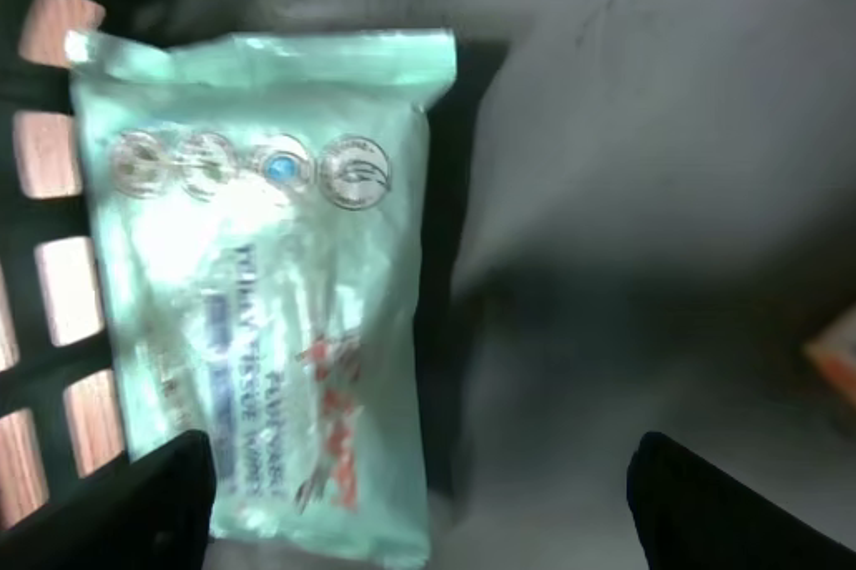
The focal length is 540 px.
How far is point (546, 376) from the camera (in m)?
0.134
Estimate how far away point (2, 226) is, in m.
0.109
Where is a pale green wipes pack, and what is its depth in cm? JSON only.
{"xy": [273, 271], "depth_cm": 10.6}
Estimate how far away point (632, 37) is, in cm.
11.3
